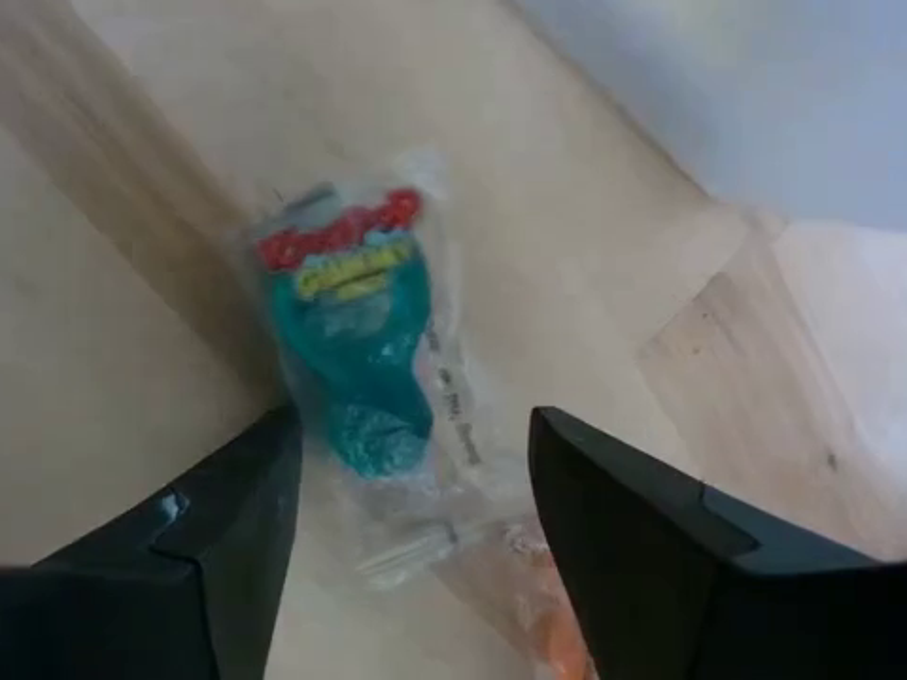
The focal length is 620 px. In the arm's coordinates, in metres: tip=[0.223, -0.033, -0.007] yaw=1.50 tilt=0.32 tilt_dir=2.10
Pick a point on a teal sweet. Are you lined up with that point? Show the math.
Teal sweet: at (358, 359)
Where the gripper would land: (433, 441)
Offset right in the picture: about -0.014 m
Offset up in the picture: about 0.015 m
Picture right, in the arm's axes = (cos(yaw), sin(yaw)) = (cos(1.50), sin(1.50)) = (0.071, 0.997)
Picture up, in the arm's axes = (-sin(yaw), cos(yaw)) = (-0.997, 0.071)
Move = offset right * picture right + offset up * picture up = -0.014 * (0.071, 0.997) + 0.015 * (-0.997, 0.071) = (-0.016, -0.013) m
Goal = tip + move = (0.223, -0.033) + (-0.016, -0.013) = (0.207, -0.046) m
Length of the move = sqrt((-0.016)^2 + (-0.013)^2) = 0.021 m
Lined up (within 0.02 m)? 0.021 >= 0.02, so no
